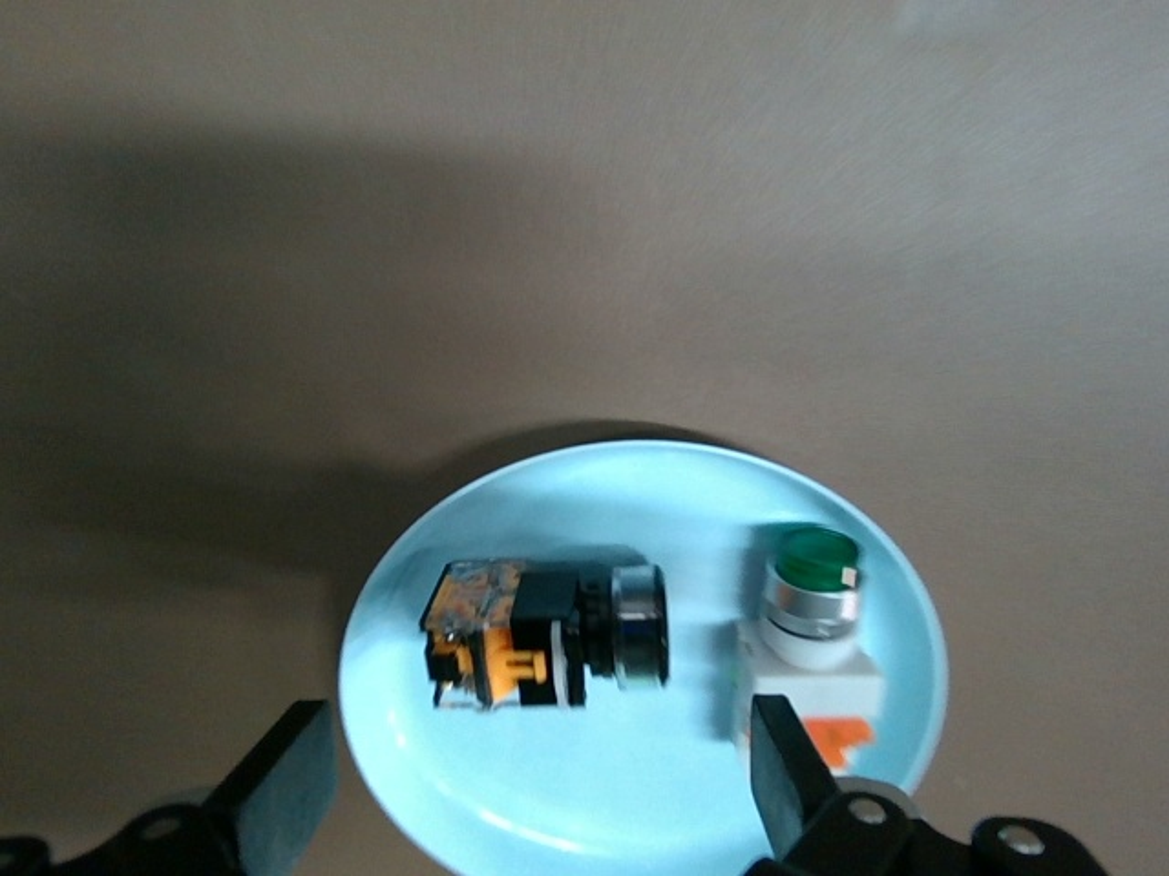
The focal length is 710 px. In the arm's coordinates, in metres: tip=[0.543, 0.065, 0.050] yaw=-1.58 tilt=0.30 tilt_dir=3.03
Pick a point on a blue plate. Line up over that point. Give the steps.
Blue plate: pixel (618, 785)
Where the gripper would land: (554, 638)
Gap right in the picture ≈ 0.017 m
Gap up in the picture ≈ -0.088 m
Picture right, in the arm's axes = (cos(yaw), sin(yaw)) = (cos(-1.58), sin(-1.58)) = (-0.009, -1.000)
Picture up, in the arm's axes = (-sin(yaw), cos(yaw)) = (1.000, -0.009)
Move = gap right * picture right + gap up * picture up = 0.017 * (-0.009, -1.000) + (-0.088) * (1.000, -0.009) = (-0.088, -0.016) m
Goal = tip + move = (0.543, 0.065) + (-0.088, -0.016) = (0.455, 0.049) m
Length of the move = sqrt((-0.088)^2 + (-0.016)^2) = 0.089 m
Already lined up (within 0.02 m)? 0.089 >= 0.02, so no
